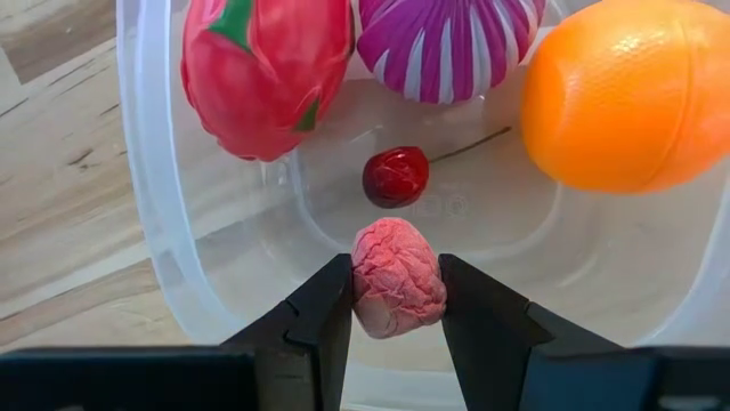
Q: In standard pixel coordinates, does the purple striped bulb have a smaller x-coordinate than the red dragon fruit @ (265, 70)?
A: no
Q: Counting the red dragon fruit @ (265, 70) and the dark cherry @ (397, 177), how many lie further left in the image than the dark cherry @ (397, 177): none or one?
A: one
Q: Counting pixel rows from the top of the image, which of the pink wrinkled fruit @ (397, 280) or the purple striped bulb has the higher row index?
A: the pink wrinkled fruit
